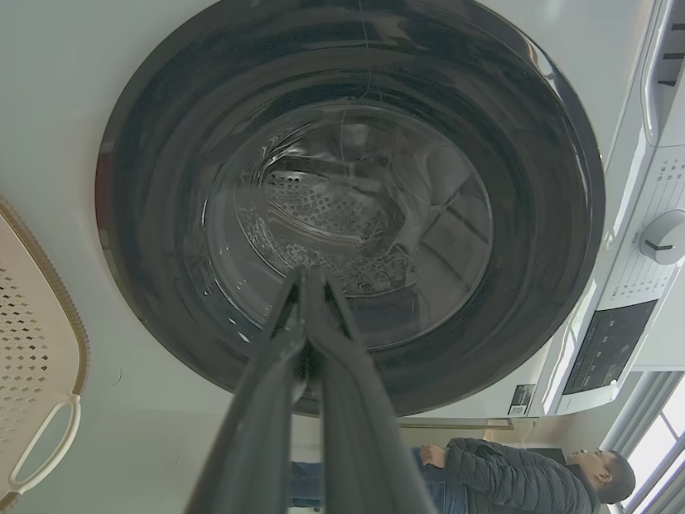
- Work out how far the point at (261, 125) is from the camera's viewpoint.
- 35.1 cm.
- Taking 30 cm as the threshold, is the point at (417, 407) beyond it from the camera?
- yes
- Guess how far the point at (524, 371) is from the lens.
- It's about 53.5 cm away.
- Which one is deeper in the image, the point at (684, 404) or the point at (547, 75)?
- The point at (684, 404) is further away.
